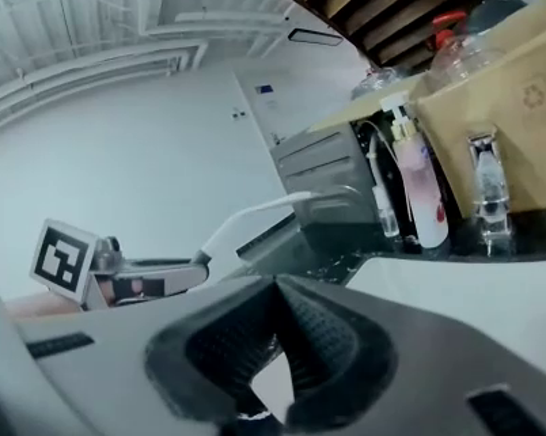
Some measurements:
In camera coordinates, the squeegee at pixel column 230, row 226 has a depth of 0.3 m.
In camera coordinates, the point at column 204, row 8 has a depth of 1.2 m.
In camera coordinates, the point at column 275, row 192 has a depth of 2.6 m.
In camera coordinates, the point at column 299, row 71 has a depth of 2.8 m.
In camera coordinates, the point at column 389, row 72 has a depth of 1.1 m.
